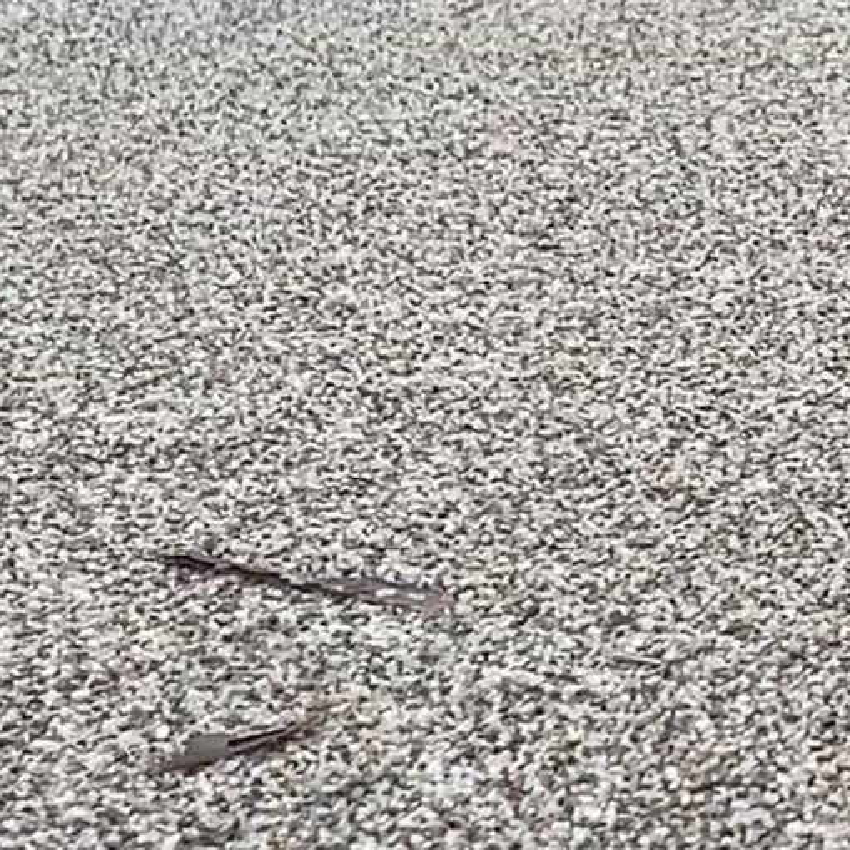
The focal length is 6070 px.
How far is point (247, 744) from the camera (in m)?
1.445
